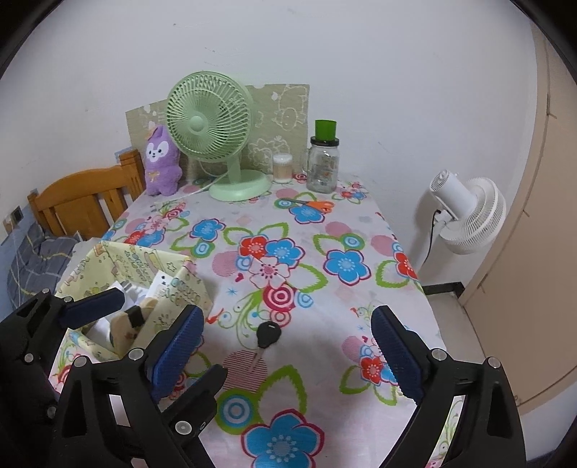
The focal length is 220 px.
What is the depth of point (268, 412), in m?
0.192
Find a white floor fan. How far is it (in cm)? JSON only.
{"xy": [469, 216], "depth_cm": 51.5}
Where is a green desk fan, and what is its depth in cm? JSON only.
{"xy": [216, 136], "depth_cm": 39.7}
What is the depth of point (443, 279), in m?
1.046
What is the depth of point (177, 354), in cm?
7.7
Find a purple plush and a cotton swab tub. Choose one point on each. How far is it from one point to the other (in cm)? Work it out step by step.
Purple plush: pixel (162, 162), depth ≈ 53.4 cm
Cotton swab tub: pixel (282, 167), depth ≈ 58.6 cm
Gap in the image plane ≈ 34.5 cm
Depth gap = 58.6 - 53.4 = 5.2 cm
Straight-line distance = √(gap in the image plane² + depth gap²) = √(34.5² + 5.2²) = 34.9 cm
